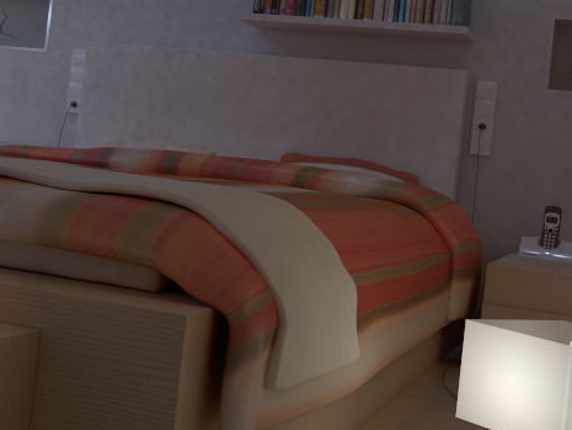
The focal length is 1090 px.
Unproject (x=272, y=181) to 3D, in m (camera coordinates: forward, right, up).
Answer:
(3.38, -0.04, 0.10)

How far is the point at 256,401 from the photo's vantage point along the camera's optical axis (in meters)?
1.55

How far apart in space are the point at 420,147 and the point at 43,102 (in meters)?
1.74

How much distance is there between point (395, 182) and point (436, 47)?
115 cm

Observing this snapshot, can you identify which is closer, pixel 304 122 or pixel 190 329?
pixel 190 329

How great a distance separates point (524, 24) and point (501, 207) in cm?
71

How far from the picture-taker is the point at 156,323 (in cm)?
142

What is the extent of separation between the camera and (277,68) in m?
4.43

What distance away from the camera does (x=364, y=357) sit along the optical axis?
2.11 meters

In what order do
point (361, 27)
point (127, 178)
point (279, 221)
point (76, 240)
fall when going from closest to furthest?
point (76, 240) < point (279, 221) < point (127, 178) < point (361, 27)

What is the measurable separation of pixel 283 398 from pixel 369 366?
506mm

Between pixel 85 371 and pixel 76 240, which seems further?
pixel 76 240

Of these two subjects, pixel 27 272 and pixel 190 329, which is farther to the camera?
pixel 27 272

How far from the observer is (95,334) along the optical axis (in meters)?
1.45

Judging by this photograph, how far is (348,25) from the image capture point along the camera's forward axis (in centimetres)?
422

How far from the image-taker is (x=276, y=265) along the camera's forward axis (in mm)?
1634

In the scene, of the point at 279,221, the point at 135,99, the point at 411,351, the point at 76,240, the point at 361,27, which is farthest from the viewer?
the point at 135,99

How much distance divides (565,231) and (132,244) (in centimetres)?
297

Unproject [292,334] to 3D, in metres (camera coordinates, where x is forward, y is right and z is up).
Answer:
(1.62, 0.01, -0.17)

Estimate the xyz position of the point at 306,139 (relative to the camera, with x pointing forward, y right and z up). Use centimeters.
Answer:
(440, 8, 30)

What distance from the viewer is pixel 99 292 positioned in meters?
1.52

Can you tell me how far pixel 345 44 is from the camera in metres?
4.46

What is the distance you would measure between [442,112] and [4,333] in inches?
120
